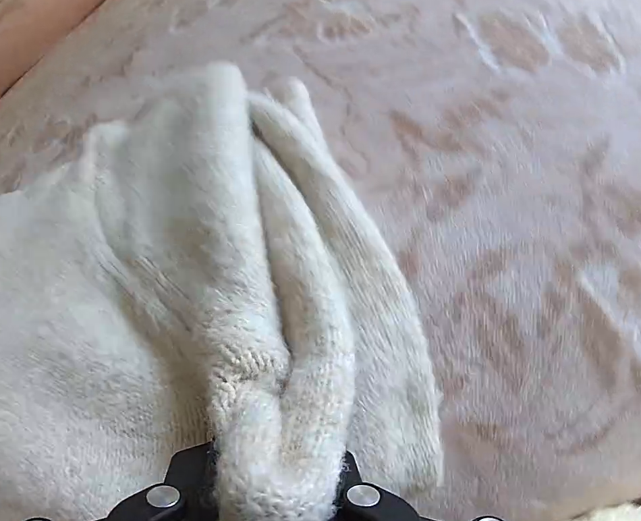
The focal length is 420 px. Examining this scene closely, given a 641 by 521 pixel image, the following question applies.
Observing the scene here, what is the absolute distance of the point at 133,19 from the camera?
52.5cm

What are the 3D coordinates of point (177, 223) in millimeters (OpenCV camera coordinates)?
(-49, -14, 140)

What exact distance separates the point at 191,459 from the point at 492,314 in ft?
0.386

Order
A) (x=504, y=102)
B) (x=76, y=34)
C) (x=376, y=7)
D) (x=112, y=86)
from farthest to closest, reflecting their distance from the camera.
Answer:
(x=76, y=34) > (x=112, y=86) > (x=376, y=7) > (x=504, y=102)

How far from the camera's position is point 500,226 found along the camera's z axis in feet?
0.543

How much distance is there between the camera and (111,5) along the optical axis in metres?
0.676

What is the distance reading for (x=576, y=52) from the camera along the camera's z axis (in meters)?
0.202

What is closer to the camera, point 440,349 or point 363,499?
point 363,499

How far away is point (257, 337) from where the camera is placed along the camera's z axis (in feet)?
0.354

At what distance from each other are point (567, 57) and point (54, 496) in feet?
1.092

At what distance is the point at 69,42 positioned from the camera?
0.669m

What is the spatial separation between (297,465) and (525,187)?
154mm

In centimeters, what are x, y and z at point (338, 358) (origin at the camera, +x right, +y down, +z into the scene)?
(0.5, 2.5, 10.7)

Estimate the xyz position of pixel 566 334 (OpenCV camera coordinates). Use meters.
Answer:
(0.092, 0.024, 0.135)

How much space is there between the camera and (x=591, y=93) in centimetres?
18.3

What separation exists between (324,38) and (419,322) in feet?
0.773

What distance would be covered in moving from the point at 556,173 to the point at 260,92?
0.645ft

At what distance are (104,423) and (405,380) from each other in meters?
0.105

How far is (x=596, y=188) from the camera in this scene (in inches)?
6.20

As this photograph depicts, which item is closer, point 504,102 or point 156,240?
point 156,240

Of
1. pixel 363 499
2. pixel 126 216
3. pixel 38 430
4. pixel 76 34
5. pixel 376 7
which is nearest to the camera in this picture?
pixel 363 499

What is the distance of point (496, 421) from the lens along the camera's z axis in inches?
5.16

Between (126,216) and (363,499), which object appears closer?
(363,499)
